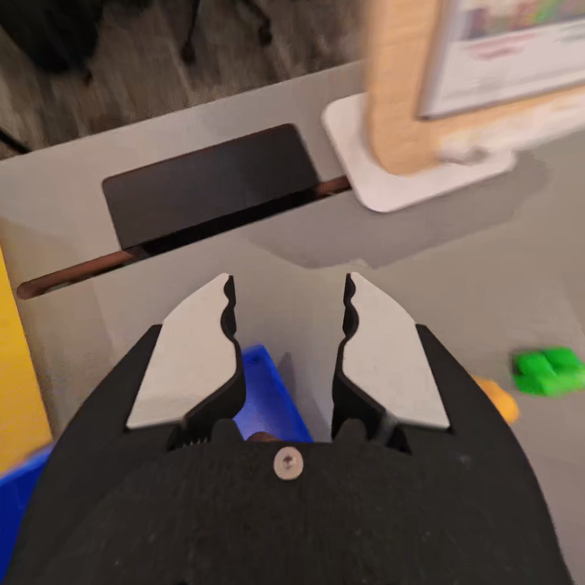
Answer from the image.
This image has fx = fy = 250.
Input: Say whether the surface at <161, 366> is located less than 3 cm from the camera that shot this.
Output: Nope
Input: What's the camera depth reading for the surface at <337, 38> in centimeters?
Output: 123.9 cm
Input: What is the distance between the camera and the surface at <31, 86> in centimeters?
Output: 112.9 cm
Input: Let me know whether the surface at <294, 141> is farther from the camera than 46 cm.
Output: Nope
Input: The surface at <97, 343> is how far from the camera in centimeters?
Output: 26.9 cm
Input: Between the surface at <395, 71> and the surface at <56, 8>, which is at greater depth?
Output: The surface at <56, 8>
